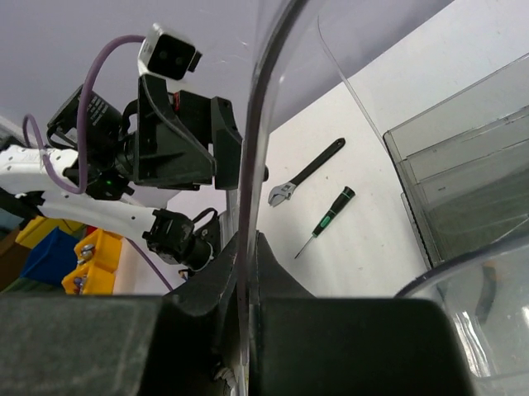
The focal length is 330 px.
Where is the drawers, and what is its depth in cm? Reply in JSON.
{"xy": [463, 172], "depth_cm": 41.2}
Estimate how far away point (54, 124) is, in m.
0.336
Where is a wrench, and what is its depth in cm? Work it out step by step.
Location: (307, 175)
Opposite edges: (269, 202), (344, 145)
Apparent span = √((344 − 269)² + (202 − 145)²) = 94 px
Real span ≈ 18.5 cm
Distance = focal length × real span / apparent span = 330 × 18.5 / 94 = 64.9 cm
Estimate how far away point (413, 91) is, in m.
0.582
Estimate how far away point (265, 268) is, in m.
0.098
